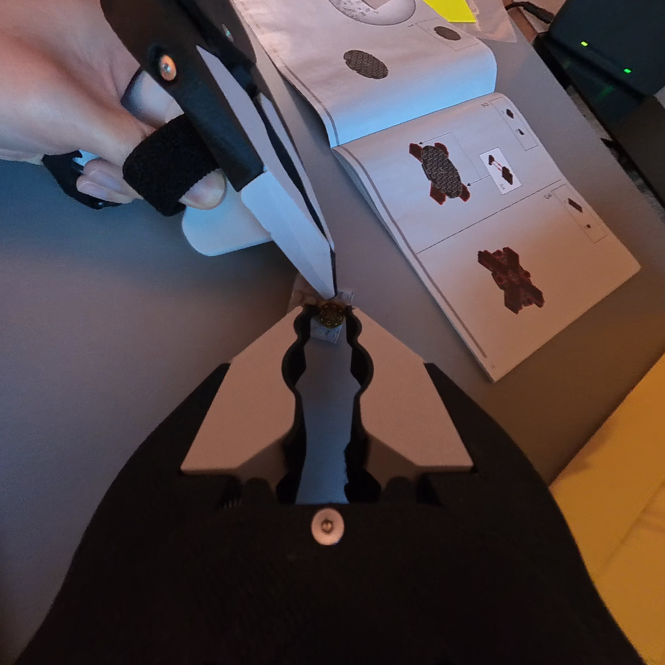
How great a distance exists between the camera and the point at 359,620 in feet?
0.13

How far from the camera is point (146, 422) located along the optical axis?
0.14m

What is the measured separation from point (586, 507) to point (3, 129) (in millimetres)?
292

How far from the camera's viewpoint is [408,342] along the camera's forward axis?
175mm

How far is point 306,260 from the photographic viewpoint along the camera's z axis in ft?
0.42

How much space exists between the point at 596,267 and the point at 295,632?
291mm

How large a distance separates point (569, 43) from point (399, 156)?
26.4 cm

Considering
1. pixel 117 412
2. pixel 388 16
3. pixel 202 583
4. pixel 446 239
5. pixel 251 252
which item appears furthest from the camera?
pixel 388 16

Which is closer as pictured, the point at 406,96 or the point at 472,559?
the point at 472,559

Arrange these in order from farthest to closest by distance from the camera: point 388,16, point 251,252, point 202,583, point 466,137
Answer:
1. point 388,16
2. point 466,137
3. point 251,252
4. point 202,583

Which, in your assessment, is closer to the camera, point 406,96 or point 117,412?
point 117,412

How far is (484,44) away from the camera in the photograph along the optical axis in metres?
0.24

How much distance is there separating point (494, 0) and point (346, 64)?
21.6 cm

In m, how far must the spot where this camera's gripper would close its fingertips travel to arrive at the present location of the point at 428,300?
0.07

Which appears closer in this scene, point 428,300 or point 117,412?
point 117,412

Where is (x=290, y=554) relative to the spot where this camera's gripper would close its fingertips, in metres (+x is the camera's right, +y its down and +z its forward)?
(-0.005, 0.050, -0.107)

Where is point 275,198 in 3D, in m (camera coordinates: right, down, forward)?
(-0.022, -0.053, 0.111)

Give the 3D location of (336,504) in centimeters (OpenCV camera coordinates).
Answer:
(0.1, 3.3, 5.3)

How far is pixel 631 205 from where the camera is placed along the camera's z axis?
244mm

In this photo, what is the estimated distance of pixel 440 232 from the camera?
0.20 metres

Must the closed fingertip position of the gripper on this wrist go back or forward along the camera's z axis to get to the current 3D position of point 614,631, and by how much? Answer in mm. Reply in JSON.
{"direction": "back", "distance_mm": 111}

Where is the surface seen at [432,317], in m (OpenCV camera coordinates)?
(0.066, -0.010, 0.183)

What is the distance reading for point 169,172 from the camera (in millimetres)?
107

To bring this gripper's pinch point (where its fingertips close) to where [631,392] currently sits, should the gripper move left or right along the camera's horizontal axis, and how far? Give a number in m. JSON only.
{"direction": "right", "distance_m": 0.206}

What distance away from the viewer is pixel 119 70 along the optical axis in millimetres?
111

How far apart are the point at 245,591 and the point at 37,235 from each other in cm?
20.6

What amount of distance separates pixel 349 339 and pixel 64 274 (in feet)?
0.52
